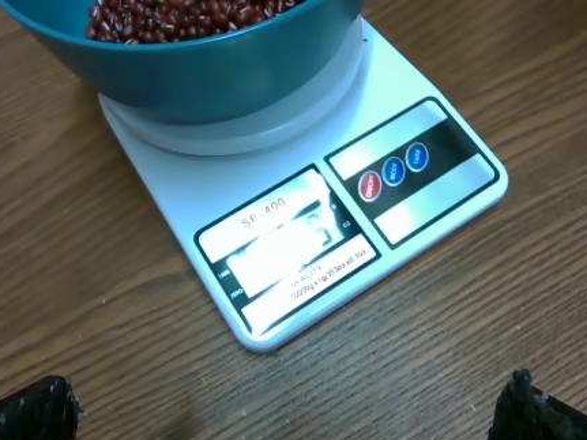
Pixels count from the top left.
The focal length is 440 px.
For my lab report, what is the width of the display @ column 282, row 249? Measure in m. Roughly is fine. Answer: Approx. 0.07 metres
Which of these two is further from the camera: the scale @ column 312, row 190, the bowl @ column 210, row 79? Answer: The scale
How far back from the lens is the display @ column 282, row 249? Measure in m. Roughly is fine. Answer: Approx. 0.20 metres
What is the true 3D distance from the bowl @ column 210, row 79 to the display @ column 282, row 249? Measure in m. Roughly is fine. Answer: Approx. 0.08 metres
